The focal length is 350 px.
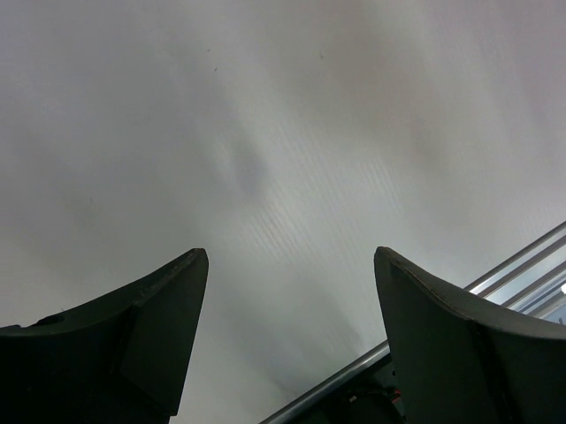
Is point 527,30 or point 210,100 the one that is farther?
point 527,30

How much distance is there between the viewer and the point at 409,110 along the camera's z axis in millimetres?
307

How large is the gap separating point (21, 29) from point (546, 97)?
448mm

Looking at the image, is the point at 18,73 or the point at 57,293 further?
the point at 57,293

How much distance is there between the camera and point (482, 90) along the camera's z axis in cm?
32.0

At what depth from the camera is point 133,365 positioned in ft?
0.266

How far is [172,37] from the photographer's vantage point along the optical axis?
0.252m

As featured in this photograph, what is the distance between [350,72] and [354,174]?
8.6 cm

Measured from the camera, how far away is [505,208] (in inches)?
13.95

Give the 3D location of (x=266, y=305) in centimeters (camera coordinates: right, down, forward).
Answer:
(-1.9, 8.4, 31.4)

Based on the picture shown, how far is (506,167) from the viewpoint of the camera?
344 millimetres

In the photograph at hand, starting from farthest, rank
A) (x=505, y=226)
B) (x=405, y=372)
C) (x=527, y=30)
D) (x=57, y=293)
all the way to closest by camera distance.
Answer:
(x=505, y=226) → (x=527, y=30) → (x=57, y=293) → (x=405, y=372)

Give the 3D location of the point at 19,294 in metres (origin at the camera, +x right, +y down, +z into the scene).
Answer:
(-0.207, 0.064, 0.264)

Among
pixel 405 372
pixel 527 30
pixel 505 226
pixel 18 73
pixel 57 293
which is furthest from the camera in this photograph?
pixel 505 226

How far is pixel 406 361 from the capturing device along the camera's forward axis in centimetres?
10.6

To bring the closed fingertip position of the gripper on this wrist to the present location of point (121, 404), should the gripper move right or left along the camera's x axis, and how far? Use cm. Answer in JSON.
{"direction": "left", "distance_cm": 3.9}

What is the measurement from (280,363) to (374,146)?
0.222m

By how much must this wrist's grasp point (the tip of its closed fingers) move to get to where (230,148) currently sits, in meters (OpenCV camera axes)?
(-0.047, -0.070, 0.129)

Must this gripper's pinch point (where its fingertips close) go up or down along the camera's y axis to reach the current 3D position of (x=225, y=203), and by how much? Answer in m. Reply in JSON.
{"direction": "up", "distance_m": 0.027}

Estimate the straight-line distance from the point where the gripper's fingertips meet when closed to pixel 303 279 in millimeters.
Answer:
174

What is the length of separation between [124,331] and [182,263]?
0.144ft

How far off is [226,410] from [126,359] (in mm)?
295

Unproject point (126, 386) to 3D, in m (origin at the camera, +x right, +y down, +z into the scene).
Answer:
(-0.037, 0.040, 0.078)

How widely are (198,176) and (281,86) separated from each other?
0.098m

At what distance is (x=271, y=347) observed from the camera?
324mm

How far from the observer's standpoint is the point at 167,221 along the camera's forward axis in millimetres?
278

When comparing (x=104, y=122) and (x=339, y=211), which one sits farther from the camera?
(x=339, y=211)
